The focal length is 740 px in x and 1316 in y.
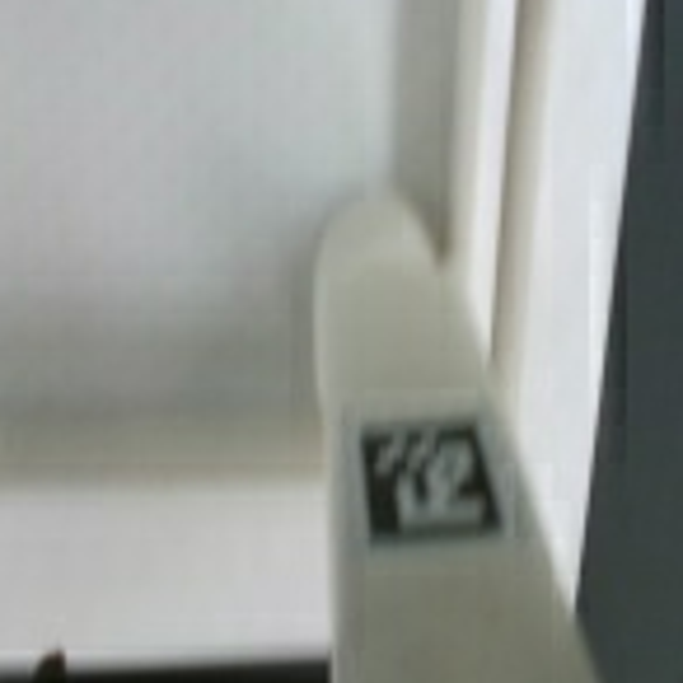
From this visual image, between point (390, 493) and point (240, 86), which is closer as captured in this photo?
point (390, 493)

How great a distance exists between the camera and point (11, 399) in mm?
189

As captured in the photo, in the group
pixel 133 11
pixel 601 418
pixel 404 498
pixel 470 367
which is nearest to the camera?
pixel 404 498

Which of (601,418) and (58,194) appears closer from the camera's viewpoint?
(58,194)

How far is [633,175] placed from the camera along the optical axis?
199 millimetres

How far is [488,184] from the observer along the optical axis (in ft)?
0.554

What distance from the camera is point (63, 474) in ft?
0.579

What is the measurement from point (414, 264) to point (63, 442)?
9.2cm

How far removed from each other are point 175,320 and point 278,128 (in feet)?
0.129

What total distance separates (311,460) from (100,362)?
2.26 inches

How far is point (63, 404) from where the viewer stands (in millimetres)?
191

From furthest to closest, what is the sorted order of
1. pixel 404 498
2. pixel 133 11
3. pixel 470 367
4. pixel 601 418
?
pixel 601 418 > pixel 133 11 > pixel 470 367 > pixel 404 498

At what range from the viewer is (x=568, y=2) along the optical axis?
16.0 centimetres

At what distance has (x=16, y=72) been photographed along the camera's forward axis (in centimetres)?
17.8

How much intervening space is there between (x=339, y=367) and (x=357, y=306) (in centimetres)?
1.5

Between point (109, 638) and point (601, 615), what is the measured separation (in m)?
0.145

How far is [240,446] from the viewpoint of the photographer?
18.5 centimetres

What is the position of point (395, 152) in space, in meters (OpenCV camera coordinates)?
(0.014, -0.027, 0.190)

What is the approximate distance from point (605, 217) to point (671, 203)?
0.139 feet

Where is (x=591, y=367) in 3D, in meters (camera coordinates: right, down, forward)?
(0.060, 0.003, 0.179)

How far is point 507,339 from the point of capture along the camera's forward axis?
0.581ft

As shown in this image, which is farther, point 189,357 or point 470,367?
point 189,357

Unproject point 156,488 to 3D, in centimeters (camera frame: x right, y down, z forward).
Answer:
(-4.3, 2.0, 17.3)
